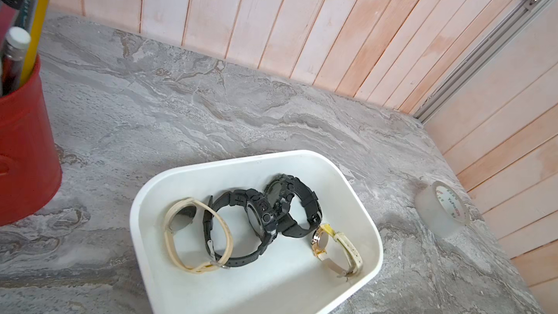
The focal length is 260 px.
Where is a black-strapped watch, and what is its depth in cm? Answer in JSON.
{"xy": [285, 185], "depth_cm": 29.8}
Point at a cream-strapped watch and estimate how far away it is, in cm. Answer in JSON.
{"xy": [324, 231], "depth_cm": 32.4}
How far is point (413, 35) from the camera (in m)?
0.581
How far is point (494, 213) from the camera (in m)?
0.663
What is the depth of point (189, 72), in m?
0.402
